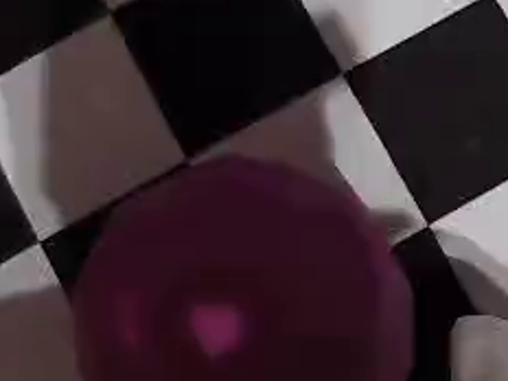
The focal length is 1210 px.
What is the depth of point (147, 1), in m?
0.14
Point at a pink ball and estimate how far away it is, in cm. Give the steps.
Pixel: (244, 294)
Opposite edges: (77, 325), (410, 325)
Size in the image = 410 - 77 = 333 px
Physical size: about 3.2 cm
Distance = focal length * physical size / size in the image = 1210 * 3.2 / 333 = 11.6 cm
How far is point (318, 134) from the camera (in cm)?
13.9
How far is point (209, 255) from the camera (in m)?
0.11
